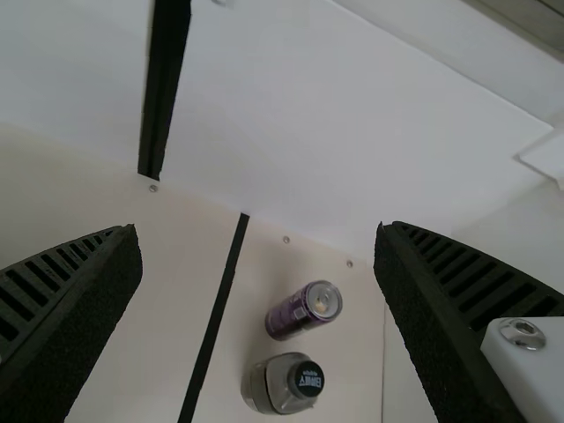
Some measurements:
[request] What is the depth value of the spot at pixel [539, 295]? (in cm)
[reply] 7 cm
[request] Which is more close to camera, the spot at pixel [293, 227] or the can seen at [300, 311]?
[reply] the can seen at [300, 311]
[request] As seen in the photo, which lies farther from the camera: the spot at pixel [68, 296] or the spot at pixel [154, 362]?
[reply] the spot at pixel [154, 362]
